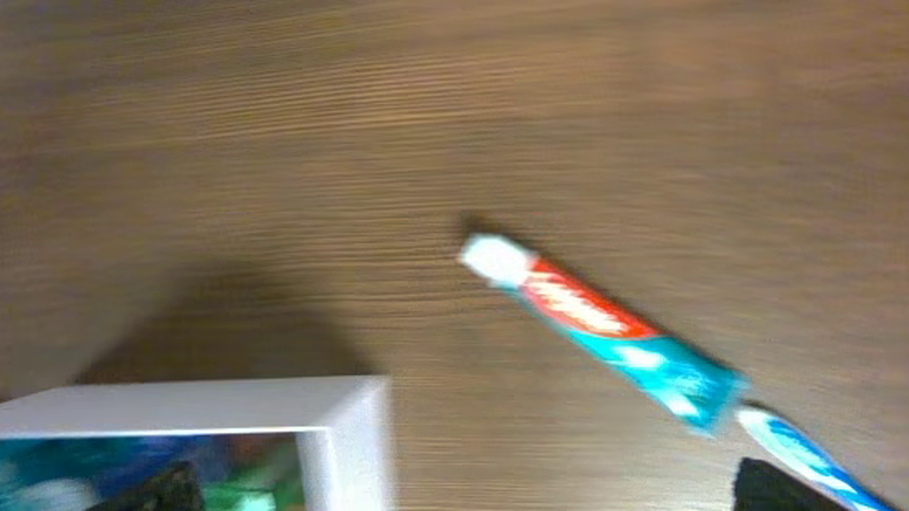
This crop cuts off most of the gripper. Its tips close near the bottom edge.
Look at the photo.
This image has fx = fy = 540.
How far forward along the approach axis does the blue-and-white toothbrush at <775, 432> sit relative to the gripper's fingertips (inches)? About 5.4 in
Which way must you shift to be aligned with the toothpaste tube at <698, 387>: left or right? Right
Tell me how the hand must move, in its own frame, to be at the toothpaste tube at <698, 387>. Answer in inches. Right by 4.5 in, down by 2.9 in, forward by 5.6 in
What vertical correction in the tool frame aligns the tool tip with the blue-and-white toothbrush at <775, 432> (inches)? Down by 3.8 in
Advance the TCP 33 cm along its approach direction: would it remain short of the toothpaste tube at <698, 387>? Nope
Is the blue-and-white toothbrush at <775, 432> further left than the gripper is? Nope
